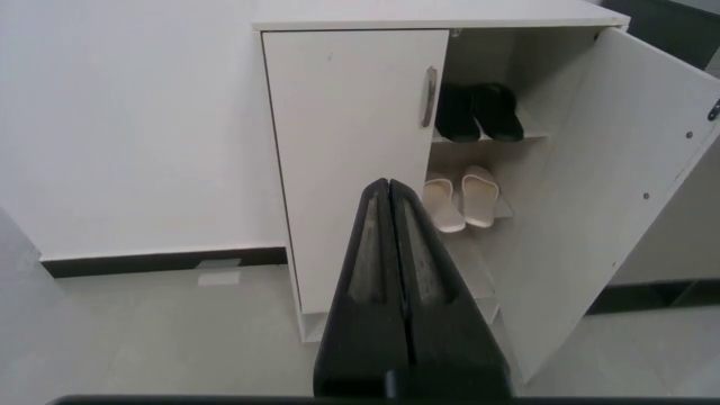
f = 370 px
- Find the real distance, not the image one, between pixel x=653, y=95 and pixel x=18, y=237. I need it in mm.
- Around 1544mm, point to point.
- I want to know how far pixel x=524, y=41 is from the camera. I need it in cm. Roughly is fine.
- Pixel x=524, y=41 sits about 73cm away.
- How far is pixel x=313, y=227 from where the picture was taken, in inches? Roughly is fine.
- Looks like 27in.
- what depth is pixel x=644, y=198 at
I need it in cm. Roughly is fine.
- 52cm, roughly.
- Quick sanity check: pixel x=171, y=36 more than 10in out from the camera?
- yes
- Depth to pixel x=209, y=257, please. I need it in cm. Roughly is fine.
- Looks like 104cm.
